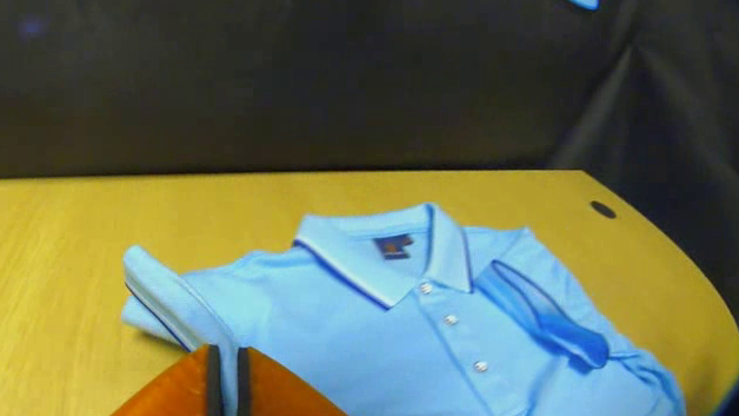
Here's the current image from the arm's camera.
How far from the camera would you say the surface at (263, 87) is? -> 32.6 centimeters.
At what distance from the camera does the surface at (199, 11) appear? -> 25.2 centimeters.
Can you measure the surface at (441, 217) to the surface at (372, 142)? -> 13.1 centimeters.
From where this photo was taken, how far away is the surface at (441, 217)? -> 36.2 centimeters.
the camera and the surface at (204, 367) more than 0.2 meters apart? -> Nope.
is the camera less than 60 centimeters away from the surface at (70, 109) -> Yep.
